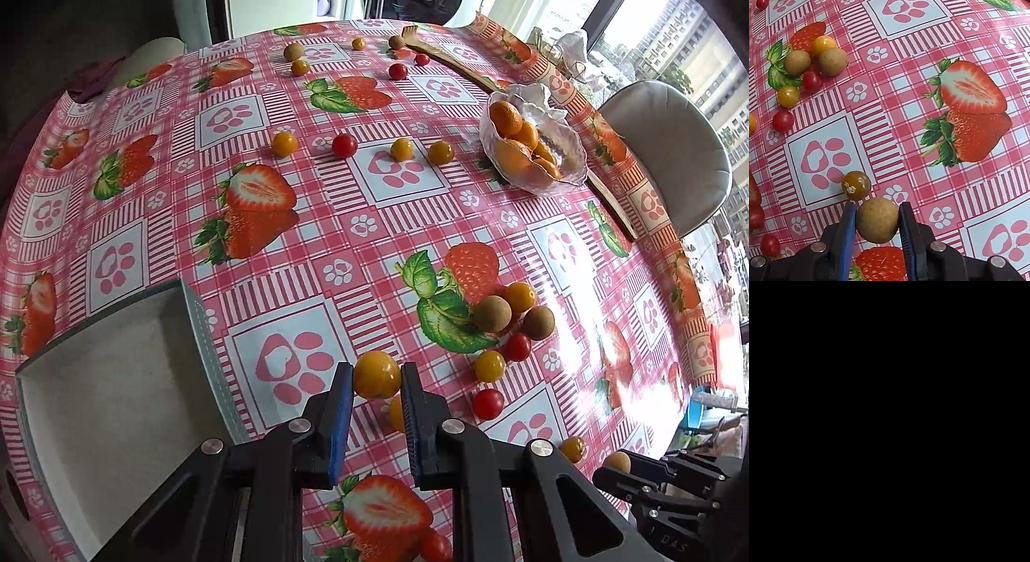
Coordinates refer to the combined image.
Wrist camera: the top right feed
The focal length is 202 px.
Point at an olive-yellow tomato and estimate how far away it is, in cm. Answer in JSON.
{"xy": [856, 185], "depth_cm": 14.8}
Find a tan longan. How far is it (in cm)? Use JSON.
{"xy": [877, 220], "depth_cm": 10.7}
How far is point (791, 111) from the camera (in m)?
0.184
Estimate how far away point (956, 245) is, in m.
0.145
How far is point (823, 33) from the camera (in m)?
0.183
